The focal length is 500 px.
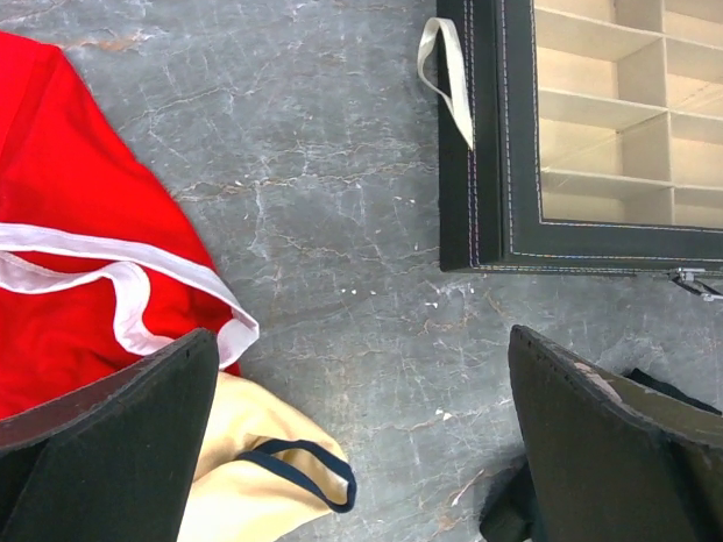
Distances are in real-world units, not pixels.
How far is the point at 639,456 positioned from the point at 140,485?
0.090 metres

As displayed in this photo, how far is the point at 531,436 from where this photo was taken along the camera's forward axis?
0.126m

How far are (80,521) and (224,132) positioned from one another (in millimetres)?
277

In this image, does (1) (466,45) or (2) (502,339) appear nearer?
(1) (466,45)

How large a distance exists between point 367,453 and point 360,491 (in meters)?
0.025

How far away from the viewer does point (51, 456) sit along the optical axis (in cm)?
7.1

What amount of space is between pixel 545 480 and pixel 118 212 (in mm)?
256

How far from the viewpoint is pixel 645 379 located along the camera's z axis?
1.300 feet

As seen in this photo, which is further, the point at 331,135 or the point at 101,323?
the point at 331,135

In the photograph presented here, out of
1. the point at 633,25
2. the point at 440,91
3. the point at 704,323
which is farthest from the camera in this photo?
the point at 704,323

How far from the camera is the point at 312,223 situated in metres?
0.333

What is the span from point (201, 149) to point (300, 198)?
6.8 centimetres

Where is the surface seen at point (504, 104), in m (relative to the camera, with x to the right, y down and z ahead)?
(0.084, -0.098, 0.294)

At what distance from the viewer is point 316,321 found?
0.329m

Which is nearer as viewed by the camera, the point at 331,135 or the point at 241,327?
the point at 241,327

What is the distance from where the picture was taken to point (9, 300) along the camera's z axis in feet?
0.837

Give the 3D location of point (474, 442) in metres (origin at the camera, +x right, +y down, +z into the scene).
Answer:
(0.081, 0.123, 0.358)

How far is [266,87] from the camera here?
0.330 metres

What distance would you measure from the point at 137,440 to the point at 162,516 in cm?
2.4

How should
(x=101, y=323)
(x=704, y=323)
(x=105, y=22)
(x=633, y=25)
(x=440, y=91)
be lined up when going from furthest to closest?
(x=704, y=323) → (x=633, y=25) → (x=440, y=91) → (x=105, y=22) → (x=101, y=323)

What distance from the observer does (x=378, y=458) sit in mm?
335

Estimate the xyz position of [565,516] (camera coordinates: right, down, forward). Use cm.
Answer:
(4.3, 5.2, 10.5)

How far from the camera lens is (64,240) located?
24.8cm
